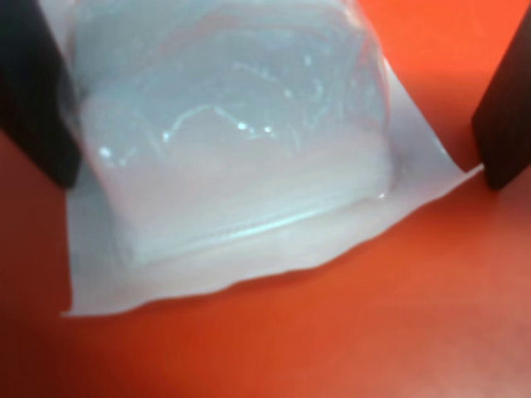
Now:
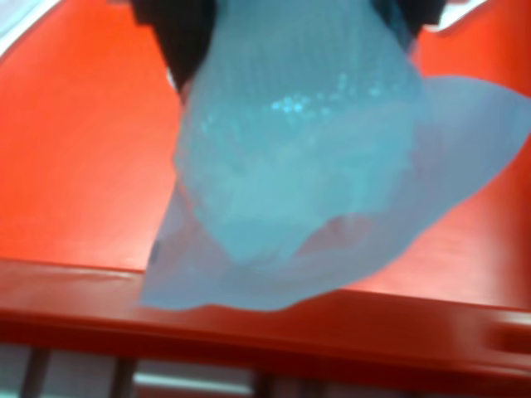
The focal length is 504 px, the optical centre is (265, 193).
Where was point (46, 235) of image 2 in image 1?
out of view
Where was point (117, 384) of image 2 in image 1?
out of view
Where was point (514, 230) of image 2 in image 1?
out of view
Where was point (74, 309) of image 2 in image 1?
out of view
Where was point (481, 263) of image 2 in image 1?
out of view
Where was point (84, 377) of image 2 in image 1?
out of view
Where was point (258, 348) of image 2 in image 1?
out of view
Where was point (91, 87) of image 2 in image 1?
out of view
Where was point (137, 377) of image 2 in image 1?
out of view
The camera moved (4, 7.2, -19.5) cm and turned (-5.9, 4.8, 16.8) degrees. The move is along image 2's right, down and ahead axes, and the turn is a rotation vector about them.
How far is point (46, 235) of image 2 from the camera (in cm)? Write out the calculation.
Match in image 1: out of view, so can't triangulate
Estimated depth ≈ 24.8 cm
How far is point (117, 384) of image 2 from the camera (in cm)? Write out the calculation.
Match in image 1: out of view, so can't triangulate
Estimated depth ≈ 22.2 cm
